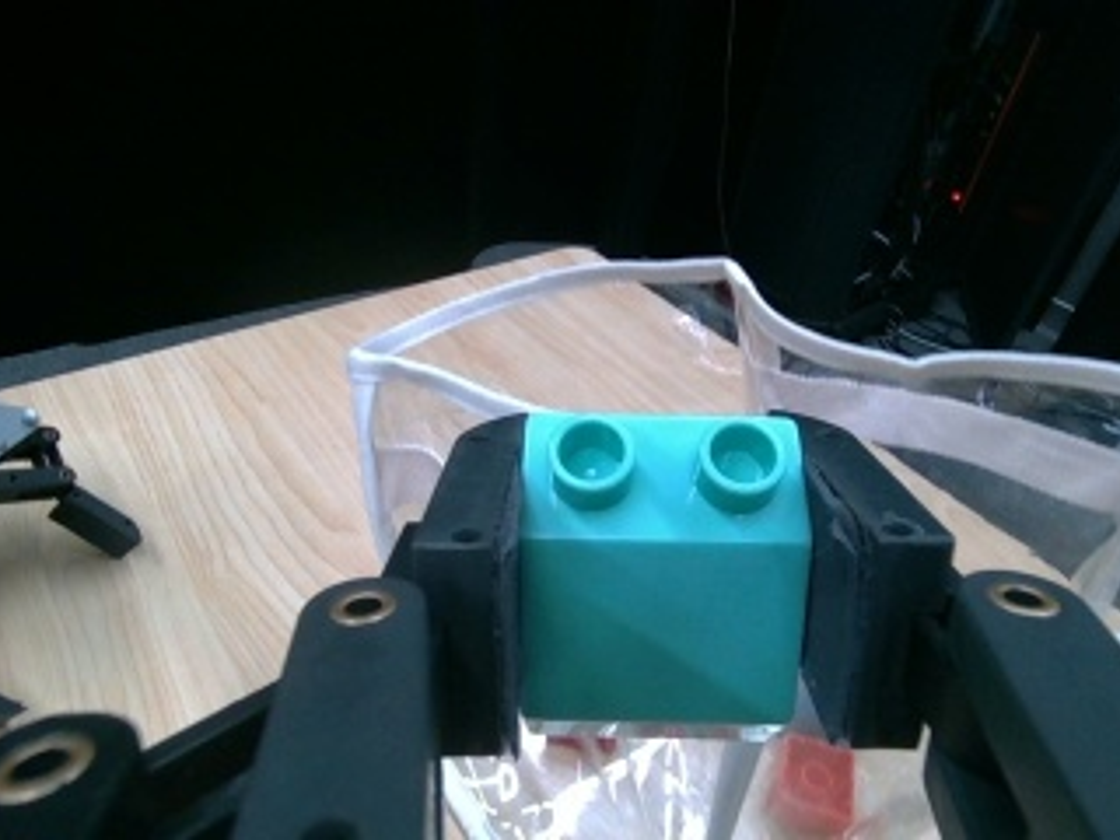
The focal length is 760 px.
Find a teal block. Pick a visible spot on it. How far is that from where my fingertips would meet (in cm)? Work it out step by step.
Where the fingertips would meet: pixel (647, 464), depth ≈ 11.2 cm
Teal block: pixel (663, 505), depth ≈ 8.5 cm
Forward = object depth − fingertip depth = 8.5 − 11.2 = -2.7 cm
Right of the fingertips ≈ 0.0 cm
Down from the fingertips ≈ 0.3 cm
Distance = √(forward² + right² + down²) = √((-2.7)² + 0.0² + 0.3²) = 2.7 cm
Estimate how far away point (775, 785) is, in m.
0.333
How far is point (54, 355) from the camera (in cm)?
138.7
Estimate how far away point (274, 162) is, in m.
1.364
